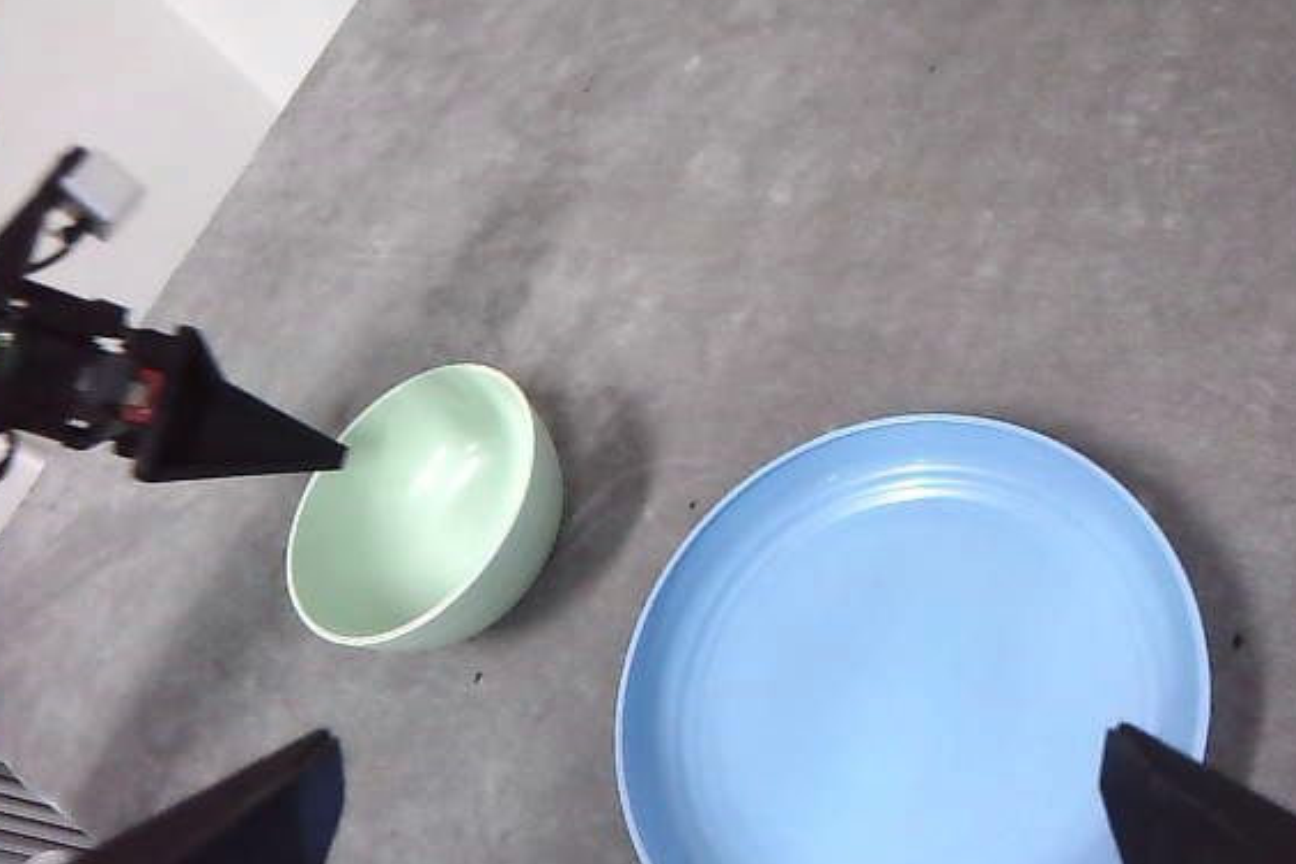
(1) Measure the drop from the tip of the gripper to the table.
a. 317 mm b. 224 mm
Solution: b
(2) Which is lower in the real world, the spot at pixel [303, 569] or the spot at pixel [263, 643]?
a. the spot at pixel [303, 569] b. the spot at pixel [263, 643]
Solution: b
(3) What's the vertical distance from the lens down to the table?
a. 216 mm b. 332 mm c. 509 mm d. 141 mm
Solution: b
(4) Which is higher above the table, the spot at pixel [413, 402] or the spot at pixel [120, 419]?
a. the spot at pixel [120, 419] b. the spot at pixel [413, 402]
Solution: a
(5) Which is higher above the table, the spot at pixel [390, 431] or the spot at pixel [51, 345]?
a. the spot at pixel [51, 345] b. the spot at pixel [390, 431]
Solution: a
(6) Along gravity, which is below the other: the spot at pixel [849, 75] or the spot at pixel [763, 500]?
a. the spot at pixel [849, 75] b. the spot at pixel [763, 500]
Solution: a
